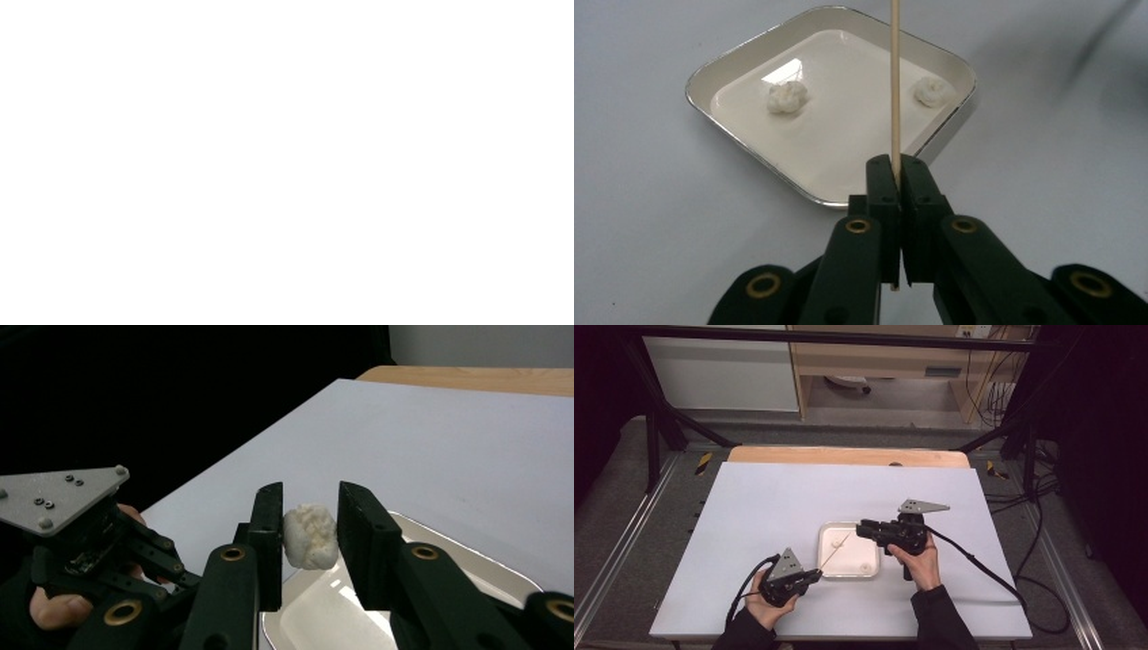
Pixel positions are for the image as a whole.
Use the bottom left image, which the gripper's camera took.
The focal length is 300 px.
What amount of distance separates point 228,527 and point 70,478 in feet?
0.753

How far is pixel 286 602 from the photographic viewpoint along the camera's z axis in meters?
0.252

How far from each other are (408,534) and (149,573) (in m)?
0.212

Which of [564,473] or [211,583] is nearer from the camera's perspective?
[211,583]

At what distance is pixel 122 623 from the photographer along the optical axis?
0.051m

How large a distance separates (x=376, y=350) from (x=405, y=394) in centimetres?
72.4

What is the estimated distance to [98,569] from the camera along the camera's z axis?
0.191m

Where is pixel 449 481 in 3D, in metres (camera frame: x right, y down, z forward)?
(0.161, -0.006, 0.287)

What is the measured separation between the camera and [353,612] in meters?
0.226

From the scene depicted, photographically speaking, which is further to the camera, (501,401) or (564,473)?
(501,401)

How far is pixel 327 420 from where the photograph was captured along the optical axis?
49.8cm

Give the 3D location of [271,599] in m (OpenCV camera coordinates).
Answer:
(-0.004, 0.029, 0.077)

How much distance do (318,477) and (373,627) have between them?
207mm

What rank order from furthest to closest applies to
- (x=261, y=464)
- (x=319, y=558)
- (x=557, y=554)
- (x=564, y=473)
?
(x=261, y=464) → (x=564, y=473) → (x=557, y=554) → (x=319, y=558)

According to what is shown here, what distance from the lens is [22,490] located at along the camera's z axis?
15.4 centimetres

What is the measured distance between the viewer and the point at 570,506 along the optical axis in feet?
0.726

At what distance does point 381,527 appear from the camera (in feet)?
0.235

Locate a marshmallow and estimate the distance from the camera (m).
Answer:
[310,534], 0.087 m
